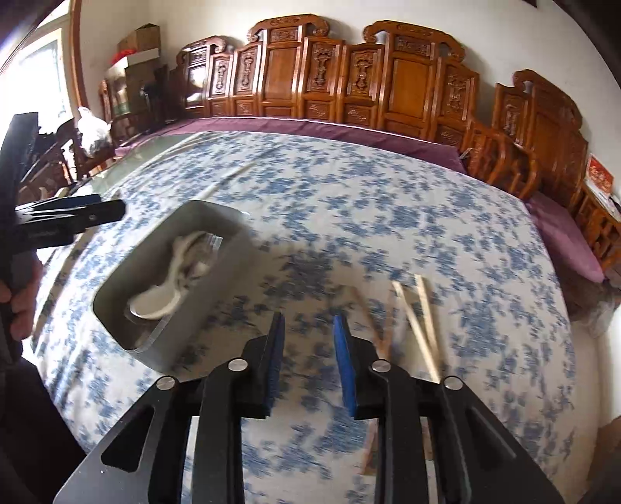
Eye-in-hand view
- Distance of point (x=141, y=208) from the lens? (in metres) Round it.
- About 0.39 m.
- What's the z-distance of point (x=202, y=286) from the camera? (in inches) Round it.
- About 9 in.
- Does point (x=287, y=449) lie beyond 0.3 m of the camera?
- No.
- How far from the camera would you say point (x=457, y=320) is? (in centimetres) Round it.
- About 24 cm.
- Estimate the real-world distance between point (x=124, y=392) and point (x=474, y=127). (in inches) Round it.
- About 51 in.
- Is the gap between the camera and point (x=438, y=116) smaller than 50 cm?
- No.
